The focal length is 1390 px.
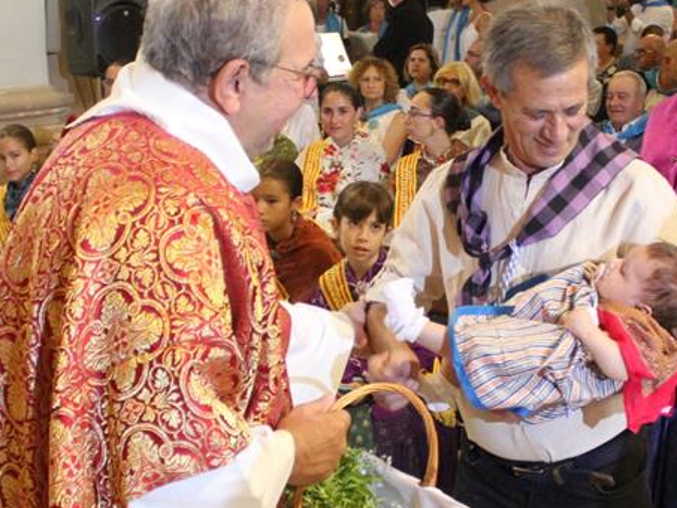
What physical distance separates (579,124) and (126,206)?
1010mm

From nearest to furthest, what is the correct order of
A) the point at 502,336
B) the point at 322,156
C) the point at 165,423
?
1. the point at 165,423
2. the point at 502,336
3. the point at 322,156

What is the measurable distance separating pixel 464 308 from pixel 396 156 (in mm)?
3876

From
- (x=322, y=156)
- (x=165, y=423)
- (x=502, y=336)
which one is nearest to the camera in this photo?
(x=165, y=423)

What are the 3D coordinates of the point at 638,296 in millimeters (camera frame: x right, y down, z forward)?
(541, 77, 2479)

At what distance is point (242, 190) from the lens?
2048 mm

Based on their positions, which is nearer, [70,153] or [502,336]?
[70,153]

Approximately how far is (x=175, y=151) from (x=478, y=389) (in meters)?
0.77

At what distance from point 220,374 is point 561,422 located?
0.93 metres

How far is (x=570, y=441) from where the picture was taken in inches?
103

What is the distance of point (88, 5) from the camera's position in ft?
28.5

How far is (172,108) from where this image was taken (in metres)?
2.00

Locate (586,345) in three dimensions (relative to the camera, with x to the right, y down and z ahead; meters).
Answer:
(0.43, 0.16, 2.40)

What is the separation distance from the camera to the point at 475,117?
7189 mm

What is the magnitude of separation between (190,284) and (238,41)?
0.36 m

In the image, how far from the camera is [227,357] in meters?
1.87

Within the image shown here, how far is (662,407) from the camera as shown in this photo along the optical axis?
265 centimetres

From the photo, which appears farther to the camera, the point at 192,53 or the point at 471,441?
the point at 471,441

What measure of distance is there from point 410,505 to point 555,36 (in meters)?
0.88

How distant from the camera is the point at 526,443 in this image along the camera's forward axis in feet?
8.59

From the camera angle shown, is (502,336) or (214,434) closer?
(214,434)

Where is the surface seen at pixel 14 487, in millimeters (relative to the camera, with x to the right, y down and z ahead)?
(-457, 331, 2009)

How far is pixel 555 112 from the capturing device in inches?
99.1
